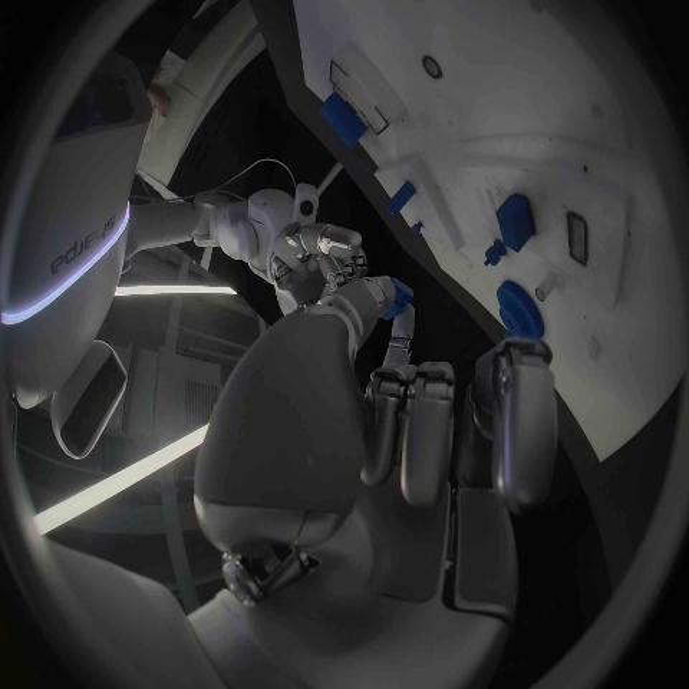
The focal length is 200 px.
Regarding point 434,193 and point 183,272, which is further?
point 183,272

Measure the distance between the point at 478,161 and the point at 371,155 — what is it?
229 mm

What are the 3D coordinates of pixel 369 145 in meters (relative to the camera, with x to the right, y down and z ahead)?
(0.034, -0.240, 0.231)

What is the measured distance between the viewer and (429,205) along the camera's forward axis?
188 millimetres

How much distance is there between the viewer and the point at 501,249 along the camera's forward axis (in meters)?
0.13

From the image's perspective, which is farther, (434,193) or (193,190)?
(193,190)

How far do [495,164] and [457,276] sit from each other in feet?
0.86

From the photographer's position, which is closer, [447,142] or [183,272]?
[447,142]

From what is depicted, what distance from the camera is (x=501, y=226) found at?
82mm

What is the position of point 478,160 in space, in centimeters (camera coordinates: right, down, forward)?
(8.8, -9.9, 8.8)

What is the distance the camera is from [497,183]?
8.0 cm

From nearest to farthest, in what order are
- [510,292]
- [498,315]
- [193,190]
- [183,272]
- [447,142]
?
[447,142], [510,292], [498,315], [193,190], [183,272]

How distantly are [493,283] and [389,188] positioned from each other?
0.19 meters

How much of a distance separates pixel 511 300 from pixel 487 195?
0.306 feet

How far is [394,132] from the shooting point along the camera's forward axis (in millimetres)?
153

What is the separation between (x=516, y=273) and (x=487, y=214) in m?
0.06

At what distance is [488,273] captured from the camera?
18.8 cm

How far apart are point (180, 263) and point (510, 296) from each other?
110.04 inches

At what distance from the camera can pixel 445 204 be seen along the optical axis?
177mm

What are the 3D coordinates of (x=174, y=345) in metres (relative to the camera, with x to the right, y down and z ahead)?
(-2.002, 0.000, 1.724)

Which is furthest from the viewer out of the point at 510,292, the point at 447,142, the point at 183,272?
the point at 183,272

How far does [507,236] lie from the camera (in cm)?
8.2

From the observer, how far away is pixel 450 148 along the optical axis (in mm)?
106
